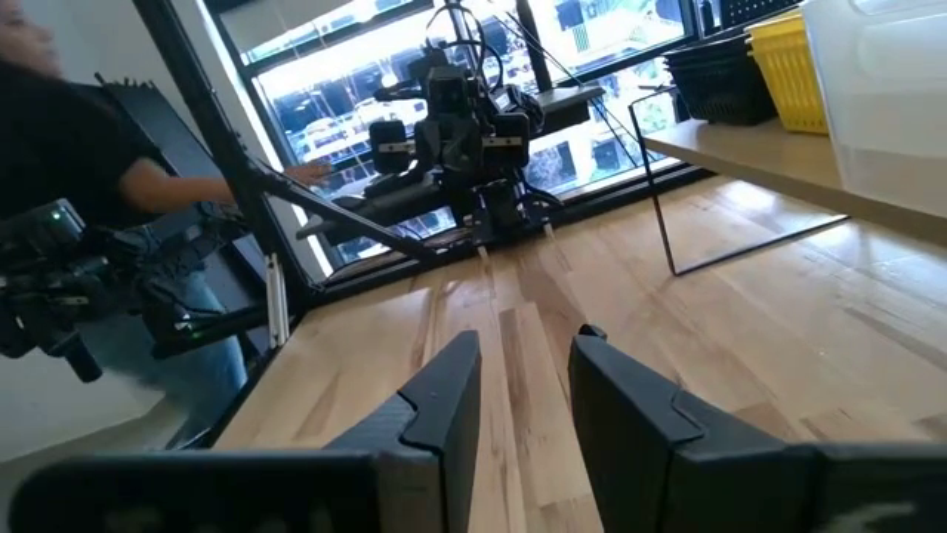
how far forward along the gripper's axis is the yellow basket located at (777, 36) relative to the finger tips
about 219 millimetres
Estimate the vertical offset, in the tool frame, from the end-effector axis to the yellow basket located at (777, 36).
up by 86 millimetres
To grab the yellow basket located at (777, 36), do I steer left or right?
right
